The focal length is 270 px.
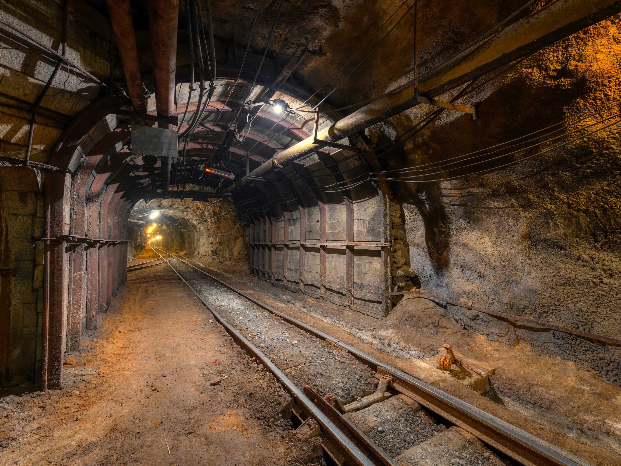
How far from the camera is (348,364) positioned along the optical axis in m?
4.86

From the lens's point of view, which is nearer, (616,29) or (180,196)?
(616,29)

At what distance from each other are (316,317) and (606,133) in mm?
7119

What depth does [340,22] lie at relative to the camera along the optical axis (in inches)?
226

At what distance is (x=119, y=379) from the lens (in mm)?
4538

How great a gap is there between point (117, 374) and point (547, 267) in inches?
302

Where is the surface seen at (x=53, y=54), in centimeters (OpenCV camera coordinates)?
(-330, -229, 347)

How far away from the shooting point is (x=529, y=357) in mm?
4914

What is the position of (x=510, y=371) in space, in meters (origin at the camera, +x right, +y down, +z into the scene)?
(3.46, 2.40, 4.79)

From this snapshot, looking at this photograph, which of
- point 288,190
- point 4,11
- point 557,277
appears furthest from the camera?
point 288,190

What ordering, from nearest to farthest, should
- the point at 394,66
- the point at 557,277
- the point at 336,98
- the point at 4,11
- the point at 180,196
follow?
1. the point at 4,11
2. the point at 557,277
3. the point at 394,66
4. the point at 336,98
5. the point at 180,196

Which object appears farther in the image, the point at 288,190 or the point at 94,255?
the point at 288,190

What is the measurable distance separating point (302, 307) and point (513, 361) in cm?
603

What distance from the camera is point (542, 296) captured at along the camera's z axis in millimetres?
4849

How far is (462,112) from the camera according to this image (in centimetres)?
526

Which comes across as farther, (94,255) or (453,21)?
(94,255)

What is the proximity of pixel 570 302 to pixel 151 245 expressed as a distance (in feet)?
190

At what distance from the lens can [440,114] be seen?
569cm

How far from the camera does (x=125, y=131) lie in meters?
5.27

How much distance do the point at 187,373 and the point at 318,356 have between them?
2.33 metres

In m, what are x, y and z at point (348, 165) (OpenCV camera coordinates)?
(1.07, -1.94, 7.91)

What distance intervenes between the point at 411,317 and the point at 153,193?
14.3 meters

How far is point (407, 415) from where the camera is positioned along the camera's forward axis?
3521 mm
